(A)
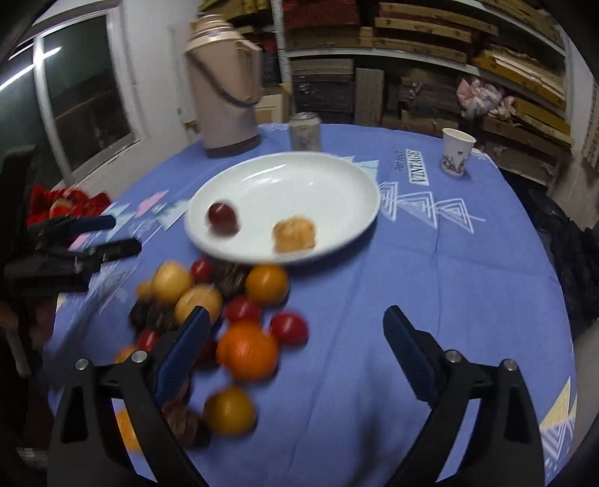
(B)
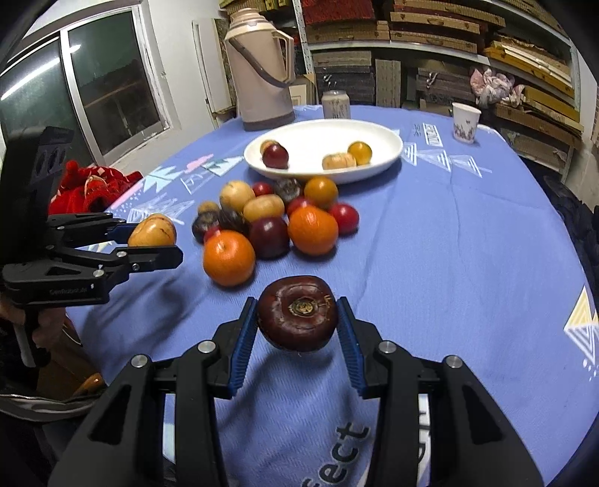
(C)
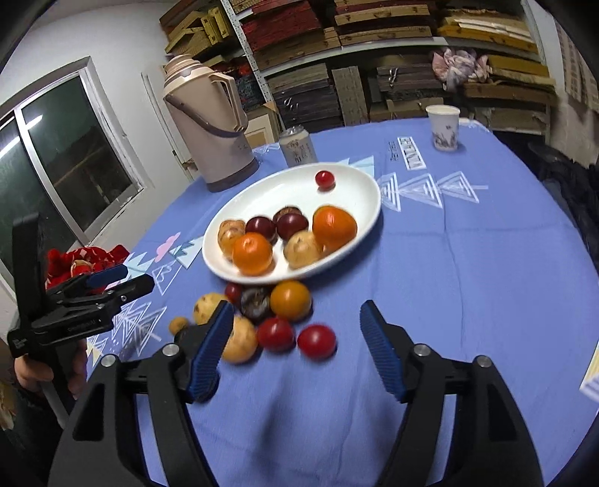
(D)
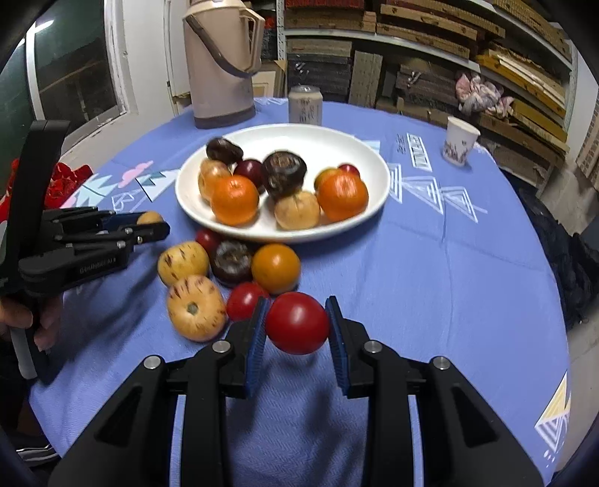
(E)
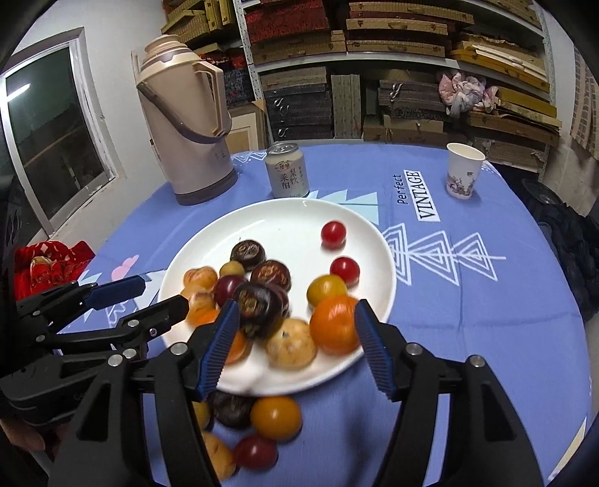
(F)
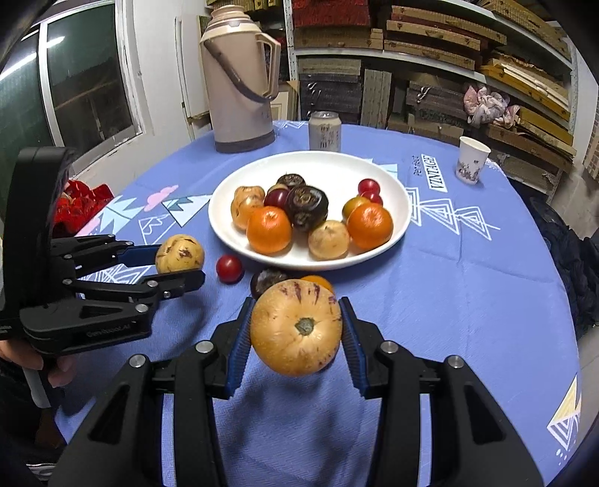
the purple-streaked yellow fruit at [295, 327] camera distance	3.7 in
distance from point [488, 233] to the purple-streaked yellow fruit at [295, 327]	13.3 in
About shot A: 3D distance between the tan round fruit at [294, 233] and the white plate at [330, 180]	6.5 in
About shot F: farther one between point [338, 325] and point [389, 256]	point [389, 256]
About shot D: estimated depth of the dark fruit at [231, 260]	7.2 in
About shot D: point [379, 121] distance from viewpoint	18.9 in
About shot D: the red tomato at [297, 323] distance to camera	3.8 in
